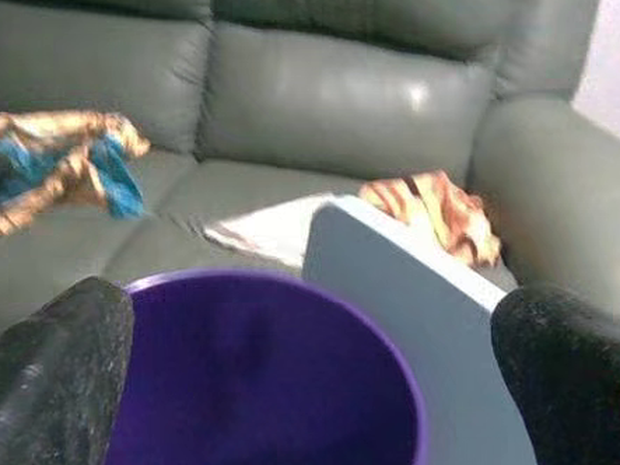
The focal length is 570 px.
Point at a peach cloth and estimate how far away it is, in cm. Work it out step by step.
Location: (424, 202)
Endpoints: (393, 179), (500, 246)
Span in pixels = √((500 - 393)² + (246 - 179)²) = 126 px
Physical span ≈ 20.7 cm
Depth = focal length · physical span / span in pixels = 570 · 20.7 / 126 = 93.6 cm
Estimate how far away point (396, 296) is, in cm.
49.7
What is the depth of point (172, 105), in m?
1.073
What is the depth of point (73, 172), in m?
0.321
